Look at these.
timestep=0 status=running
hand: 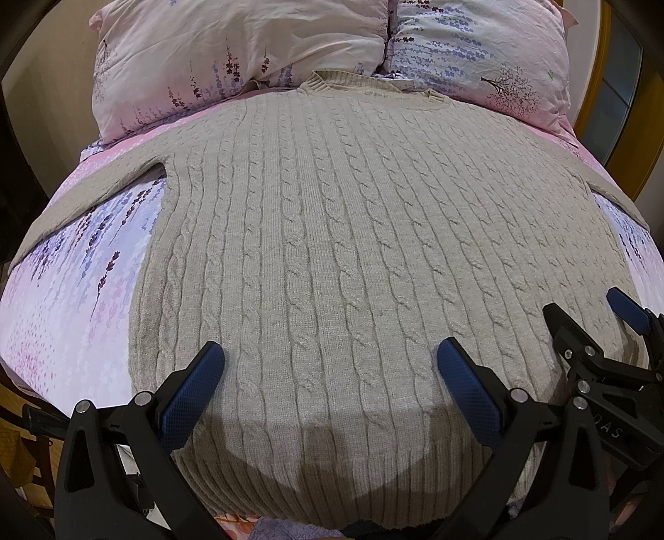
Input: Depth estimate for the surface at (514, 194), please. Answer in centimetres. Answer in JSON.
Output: {"estimate_cm": 17.7}
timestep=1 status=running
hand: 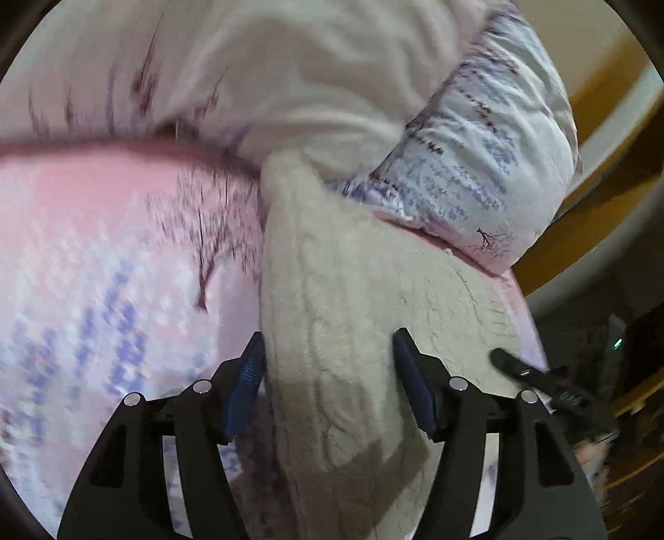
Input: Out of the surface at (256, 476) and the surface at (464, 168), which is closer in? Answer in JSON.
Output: {"estimate": "surface at (256, 476)"}
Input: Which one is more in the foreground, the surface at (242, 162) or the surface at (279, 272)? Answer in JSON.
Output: {"estimate": "surface at (279, 272)"}
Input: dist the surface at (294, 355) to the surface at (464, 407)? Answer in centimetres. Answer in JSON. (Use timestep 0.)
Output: {"estimate_cm": 7.5}
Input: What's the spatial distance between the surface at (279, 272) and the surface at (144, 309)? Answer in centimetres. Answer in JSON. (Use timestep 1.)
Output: {"estimate_cm": 7.4}
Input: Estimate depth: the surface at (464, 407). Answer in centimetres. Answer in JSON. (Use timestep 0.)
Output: {"estimate_cm": 7.7}
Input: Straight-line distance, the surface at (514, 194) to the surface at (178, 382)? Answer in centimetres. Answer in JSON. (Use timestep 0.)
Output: {"estimate_cm": 26.4}
